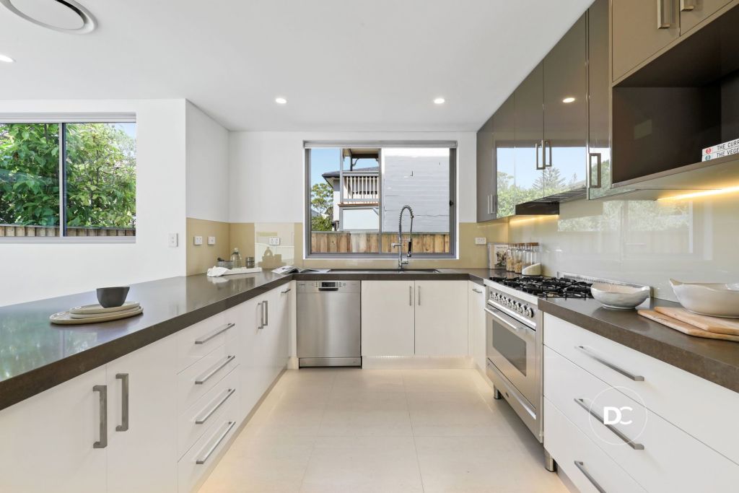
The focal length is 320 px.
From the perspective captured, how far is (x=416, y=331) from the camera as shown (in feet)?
9.94

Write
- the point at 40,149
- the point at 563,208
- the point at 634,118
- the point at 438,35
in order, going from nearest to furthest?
the point at 634,118, the point at 438,35, the point at 563,208, the point at 40,149

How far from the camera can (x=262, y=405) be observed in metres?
2.39

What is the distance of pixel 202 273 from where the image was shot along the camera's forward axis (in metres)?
3.00

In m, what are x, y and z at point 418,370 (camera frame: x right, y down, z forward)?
(0.47, 1.18, 3.05)

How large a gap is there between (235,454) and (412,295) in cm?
182

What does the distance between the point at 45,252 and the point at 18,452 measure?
2958 millimetres

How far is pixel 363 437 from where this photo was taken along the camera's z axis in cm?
201

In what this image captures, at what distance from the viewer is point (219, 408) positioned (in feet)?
5.50

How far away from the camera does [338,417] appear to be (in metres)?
2.23

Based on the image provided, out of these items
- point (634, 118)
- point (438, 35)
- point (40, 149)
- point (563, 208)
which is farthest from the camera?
point (40, 149)

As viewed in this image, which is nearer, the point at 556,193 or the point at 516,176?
the point at 556,193

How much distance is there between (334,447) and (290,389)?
88cm

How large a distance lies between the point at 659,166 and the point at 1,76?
13.8 feet

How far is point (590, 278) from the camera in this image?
82.7 inches

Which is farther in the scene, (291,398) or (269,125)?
(269,125)

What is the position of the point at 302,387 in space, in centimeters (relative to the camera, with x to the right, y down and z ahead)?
(-56, 118, 268)

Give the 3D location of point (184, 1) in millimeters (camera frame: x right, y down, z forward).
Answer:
(-931, -1234, 1612)

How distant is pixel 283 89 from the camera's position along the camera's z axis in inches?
100

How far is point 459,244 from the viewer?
3.59 meters

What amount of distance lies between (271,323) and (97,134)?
2380 mm

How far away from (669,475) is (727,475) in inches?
7.6

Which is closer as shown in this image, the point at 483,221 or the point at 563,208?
the point at 563,208
